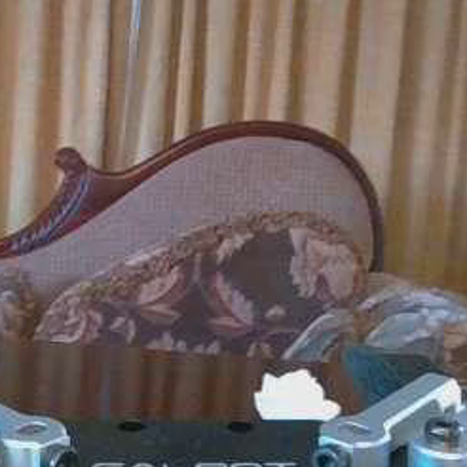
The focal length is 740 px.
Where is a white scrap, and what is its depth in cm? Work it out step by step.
Location: (297, 390)
Endpoints: (255, 394), (325, 394)
Size in pixels = 325 - 255 = 70 px
Actual size: about 4.7 cm
Distance = focal length * actual size / size in pixels = 740 * 4.7 / 70 = 49.7 cm
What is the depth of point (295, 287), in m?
1.585
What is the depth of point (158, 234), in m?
1.796
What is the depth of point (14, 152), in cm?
240.5
